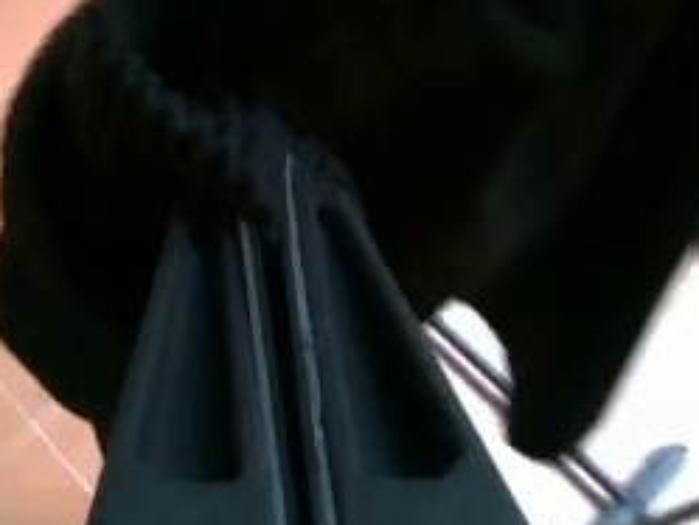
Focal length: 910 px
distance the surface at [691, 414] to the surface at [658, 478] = 0.12 m
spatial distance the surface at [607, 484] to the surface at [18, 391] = 0.79 m
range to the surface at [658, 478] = 1.28 m
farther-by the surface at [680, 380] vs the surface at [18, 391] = 0.18 m
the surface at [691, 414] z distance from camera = 1.35 m
